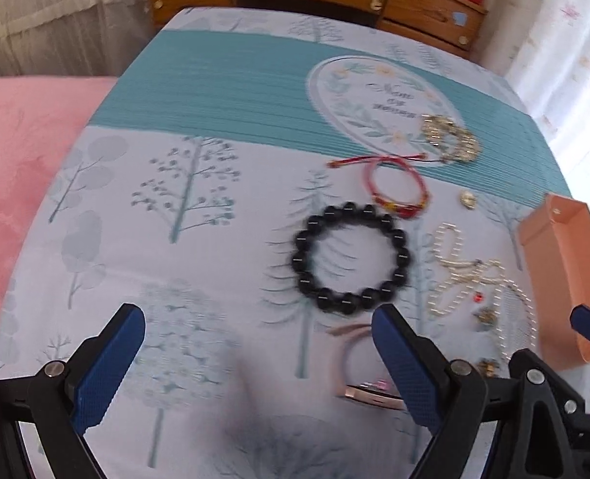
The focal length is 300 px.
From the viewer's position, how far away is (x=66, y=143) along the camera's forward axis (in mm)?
344

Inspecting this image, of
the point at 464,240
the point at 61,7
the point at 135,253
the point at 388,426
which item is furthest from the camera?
the point at 61,7

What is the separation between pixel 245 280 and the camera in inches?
7.01

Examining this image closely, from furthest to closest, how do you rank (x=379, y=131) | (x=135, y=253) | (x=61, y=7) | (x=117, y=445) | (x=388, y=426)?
(x=61, y=7)
(x=379, y=131)
(x=135, y=253)
(x=388, y=426)
(x=117, y=445)

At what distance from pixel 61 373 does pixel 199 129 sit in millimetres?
217

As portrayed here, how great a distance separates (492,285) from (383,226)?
11.1cm

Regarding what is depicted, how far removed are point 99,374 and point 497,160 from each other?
393 mm

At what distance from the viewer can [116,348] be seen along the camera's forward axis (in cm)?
8.1

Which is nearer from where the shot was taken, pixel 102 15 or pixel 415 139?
pixel 415 139

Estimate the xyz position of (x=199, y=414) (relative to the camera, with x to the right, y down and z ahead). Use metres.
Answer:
(-0.049, 0.098, 0.138)

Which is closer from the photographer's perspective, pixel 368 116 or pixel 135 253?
pixel 135 253

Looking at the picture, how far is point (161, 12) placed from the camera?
0.776m

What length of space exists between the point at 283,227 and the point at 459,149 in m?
0.217

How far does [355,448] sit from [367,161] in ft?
0.698

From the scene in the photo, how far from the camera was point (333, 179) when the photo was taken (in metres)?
0.225

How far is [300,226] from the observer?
20.2cm

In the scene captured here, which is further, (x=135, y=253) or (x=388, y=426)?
(x=135, y=253)

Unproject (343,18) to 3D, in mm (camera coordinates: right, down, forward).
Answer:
(183, -712, 769)

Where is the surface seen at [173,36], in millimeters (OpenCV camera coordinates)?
(-156, -271, 305)

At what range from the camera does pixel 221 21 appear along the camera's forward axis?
0.339 metres

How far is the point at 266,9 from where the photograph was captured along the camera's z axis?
773 mm

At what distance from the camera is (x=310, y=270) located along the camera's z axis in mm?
187

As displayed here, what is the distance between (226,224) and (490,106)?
42.6cm
